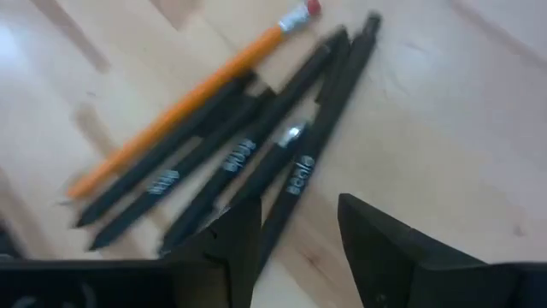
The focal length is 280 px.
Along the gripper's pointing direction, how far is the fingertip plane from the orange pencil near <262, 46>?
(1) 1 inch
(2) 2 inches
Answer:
(2)
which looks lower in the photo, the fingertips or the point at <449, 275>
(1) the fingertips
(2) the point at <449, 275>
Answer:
(2)
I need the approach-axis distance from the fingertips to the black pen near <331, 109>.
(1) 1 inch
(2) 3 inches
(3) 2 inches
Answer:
(1)
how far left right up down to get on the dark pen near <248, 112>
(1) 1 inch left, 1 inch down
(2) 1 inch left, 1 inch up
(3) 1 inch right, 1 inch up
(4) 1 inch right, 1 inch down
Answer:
(2)
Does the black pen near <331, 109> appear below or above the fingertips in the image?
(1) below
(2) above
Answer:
(2)
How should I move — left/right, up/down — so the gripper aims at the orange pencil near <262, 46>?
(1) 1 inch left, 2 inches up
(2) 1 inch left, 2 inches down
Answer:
(1)
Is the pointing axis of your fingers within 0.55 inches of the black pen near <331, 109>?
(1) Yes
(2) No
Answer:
(2)
